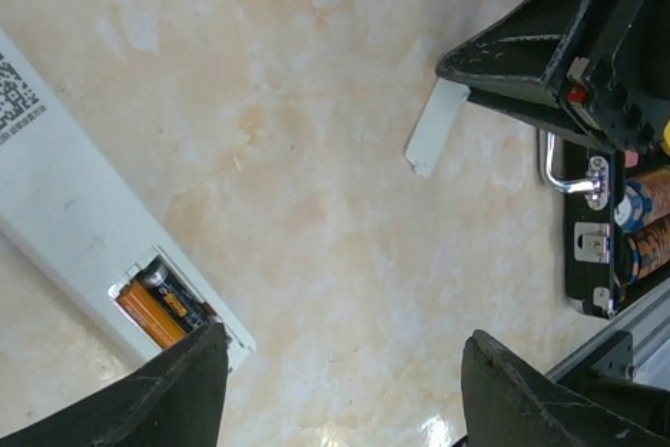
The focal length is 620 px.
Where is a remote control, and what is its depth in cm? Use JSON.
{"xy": [30, 186], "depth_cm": 17.5}
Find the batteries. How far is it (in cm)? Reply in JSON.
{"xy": [159, 308], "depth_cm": 21.1}
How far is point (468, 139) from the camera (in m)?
0.360
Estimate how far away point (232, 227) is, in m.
0.251
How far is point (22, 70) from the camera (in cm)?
17.0
